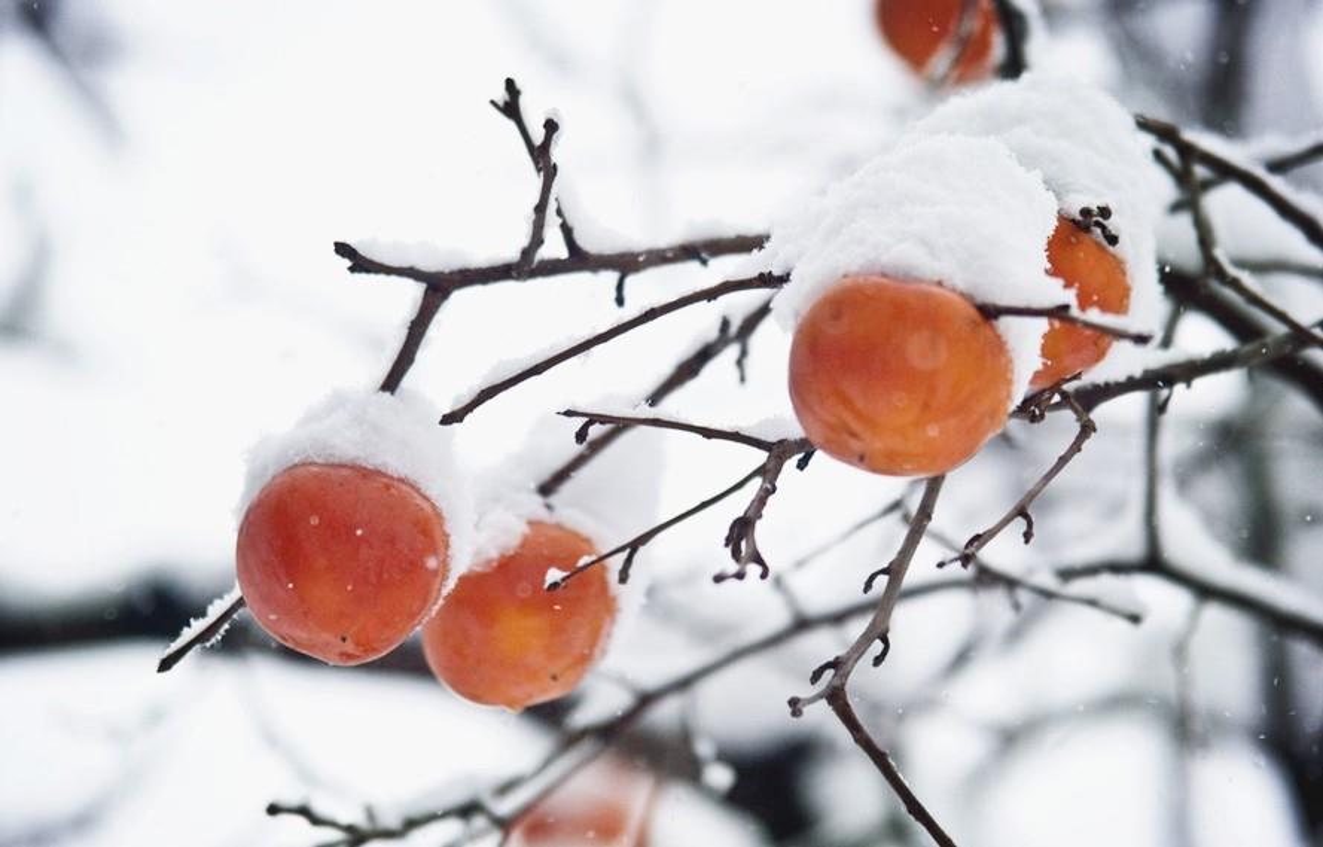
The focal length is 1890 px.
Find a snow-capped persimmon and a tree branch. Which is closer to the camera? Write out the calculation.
Snow-capped persimmon: pixel (898, 375), depth: about 50.2 cm
Tree branch: pixel (555, 264), depth: about 63.9 cm
Comparison: 50.2 < 63.9
Closer: snow-capped persimmon
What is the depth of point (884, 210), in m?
0.532
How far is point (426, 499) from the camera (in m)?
0.630
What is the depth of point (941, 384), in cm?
50.3
